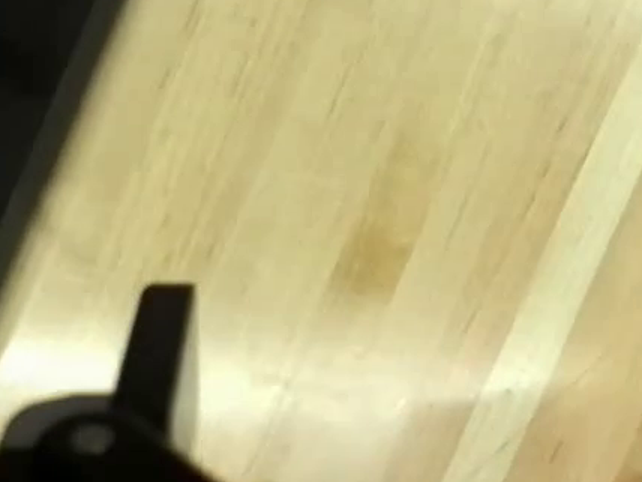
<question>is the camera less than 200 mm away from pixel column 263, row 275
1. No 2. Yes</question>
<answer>1. No</answer>
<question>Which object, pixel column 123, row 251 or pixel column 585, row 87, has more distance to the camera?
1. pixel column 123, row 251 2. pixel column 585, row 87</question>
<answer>2. pixel column 585, row 87</answer>
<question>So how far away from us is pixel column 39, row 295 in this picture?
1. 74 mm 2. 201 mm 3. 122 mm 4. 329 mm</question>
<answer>4. 329 mm</answer>
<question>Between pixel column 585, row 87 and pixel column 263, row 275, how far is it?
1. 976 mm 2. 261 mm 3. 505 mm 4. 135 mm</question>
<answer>4. 135 mm</answer>
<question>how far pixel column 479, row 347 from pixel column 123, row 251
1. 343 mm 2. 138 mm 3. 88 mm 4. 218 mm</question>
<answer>2. 138 mm</answer>
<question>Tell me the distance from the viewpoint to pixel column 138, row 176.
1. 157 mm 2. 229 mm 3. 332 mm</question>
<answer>3. 332 mm</answer>
